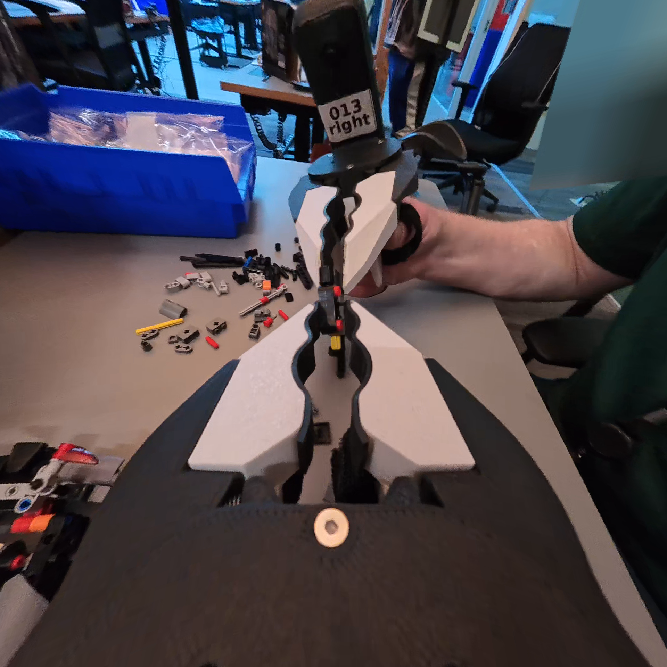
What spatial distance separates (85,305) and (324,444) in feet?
0.88

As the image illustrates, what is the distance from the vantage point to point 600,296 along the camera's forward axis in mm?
349

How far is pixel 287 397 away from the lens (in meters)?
0.08

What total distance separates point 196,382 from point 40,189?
282mm

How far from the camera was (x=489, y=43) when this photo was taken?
3.62 meters

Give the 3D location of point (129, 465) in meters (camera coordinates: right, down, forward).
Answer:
(-0.046, 0.030, 0.063)

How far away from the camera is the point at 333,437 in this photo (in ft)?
0.72

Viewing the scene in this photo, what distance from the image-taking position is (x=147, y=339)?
0.25 meters

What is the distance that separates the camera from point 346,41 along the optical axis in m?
0.17

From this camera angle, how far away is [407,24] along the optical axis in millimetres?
1444

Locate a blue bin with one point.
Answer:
(119, 187)

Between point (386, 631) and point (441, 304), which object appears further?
point (441, 304)

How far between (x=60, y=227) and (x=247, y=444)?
435mm

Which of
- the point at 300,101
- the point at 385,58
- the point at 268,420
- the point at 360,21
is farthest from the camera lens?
the point at 385,58

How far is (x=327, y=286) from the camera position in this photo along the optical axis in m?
0.14

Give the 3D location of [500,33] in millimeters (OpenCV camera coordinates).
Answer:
(2094, -3756, 3504)

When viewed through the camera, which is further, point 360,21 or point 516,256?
point 516,256

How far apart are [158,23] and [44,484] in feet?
13.08
